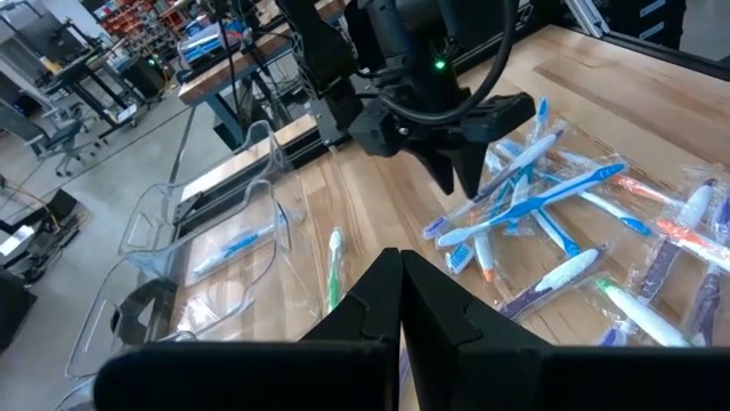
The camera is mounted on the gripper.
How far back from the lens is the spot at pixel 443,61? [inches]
I'd estimate 12.3 in.
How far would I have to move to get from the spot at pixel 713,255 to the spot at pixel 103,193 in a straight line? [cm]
~472.0 cm
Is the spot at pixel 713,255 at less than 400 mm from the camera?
Yes
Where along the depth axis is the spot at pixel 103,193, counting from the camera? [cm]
Roughly 386.5 cm from the viewpoint.
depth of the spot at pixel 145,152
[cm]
The camera is 411.8 cm from the spot at pixel 145,152.
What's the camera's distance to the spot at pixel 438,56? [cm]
Close to 30.6 cm.
